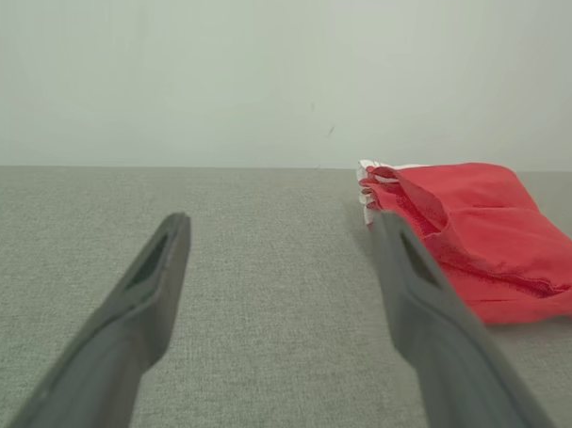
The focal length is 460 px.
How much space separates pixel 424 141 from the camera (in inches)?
28.67

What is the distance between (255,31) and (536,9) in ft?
1.37

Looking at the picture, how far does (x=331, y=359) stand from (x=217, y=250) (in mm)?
124

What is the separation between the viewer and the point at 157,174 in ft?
1.54

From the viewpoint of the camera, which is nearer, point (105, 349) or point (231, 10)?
point (105, 349)

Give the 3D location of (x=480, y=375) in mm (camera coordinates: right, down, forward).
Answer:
(30, 25, 71)

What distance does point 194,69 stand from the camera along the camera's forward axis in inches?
24.15

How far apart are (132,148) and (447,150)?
1.600 ft

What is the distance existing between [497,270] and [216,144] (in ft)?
1.52

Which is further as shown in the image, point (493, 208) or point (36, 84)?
point (36, 84)

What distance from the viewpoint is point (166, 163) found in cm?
66.3

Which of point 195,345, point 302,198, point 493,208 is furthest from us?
point 302,198

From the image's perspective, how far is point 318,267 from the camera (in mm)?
337

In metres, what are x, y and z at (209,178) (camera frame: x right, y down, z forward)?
(-0.078, -0.037, 0.469)

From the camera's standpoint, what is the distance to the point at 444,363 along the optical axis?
7.6cm

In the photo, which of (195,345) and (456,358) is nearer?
(456,358)

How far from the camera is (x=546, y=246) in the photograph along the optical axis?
313 millimetres

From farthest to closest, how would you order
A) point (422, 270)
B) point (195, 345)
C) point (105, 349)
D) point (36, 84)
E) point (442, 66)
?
point (442, 66) > point (36, 84) > point (195, 345) > point (422, 270) > point (105, 349)

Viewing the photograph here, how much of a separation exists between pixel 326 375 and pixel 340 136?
0.49 meters

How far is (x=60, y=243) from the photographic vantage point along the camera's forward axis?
1.103ft

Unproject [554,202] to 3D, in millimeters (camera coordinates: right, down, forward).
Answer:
(295, -13, 504)

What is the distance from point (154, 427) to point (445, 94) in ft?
2.09

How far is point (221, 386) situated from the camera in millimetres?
244
